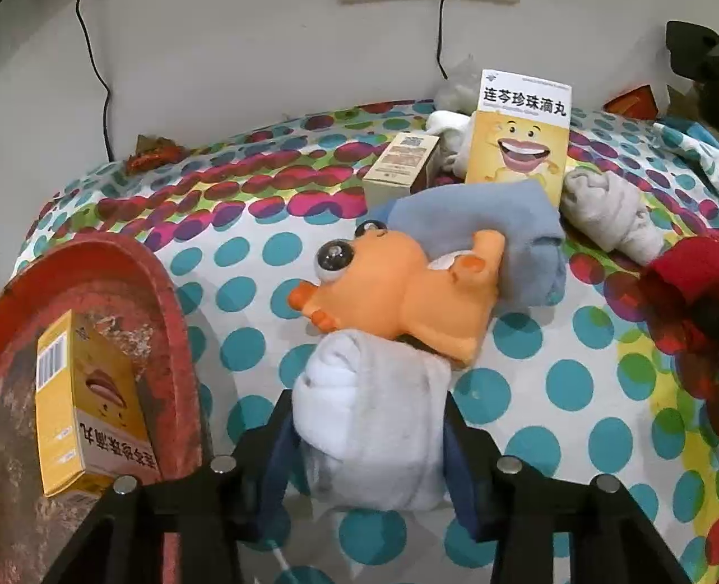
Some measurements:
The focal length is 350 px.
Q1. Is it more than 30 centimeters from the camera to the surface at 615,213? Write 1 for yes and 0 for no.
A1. 0

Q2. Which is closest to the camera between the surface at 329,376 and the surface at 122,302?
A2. the surface at 329,376

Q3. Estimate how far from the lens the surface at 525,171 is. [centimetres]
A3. 15 centimeters

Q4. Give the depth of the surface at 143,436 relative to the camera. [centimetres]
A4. 13 centimeters

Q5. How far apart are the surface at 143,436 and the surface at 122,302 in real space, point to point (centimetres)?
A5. 10 centimeters

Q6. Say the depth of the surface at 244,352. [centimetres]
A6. 16 centimeters

